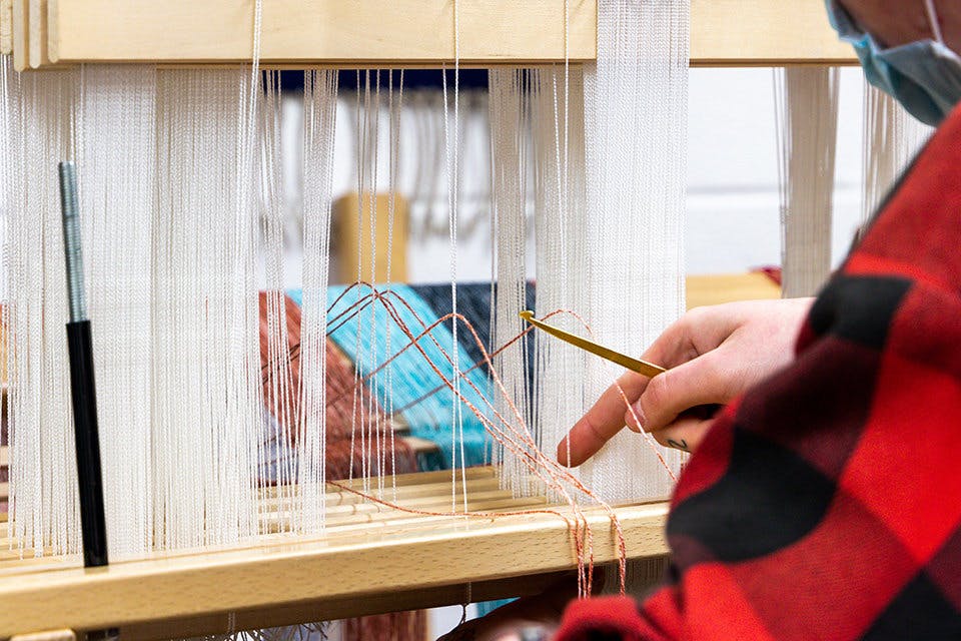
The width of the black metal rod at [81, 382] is 1.0 centimeters.
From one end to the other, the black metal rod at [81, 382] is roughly 20.0 centimeters.
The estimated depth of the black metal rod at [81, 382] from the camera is 82.1 centimeters.
